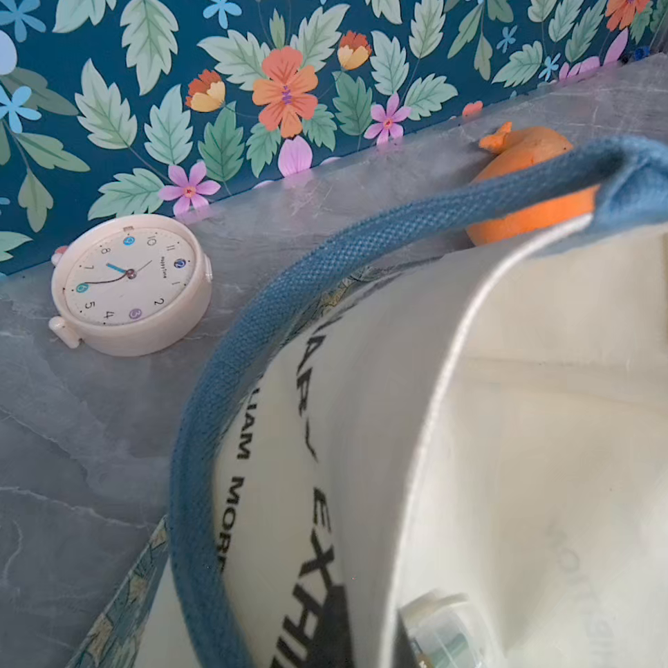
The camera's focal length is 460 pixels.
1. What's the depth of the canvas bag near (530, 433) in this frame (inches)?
Looking through the camera, the canvas bag near (530, 433) is about 9.5 inches away.
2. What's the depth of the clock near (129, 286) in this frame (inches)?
Looking through the camera, the clock near (129, 286) is about 15.6 inches away.
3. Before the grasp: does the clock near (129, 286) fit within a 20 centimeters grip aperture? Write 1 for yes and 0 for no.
1
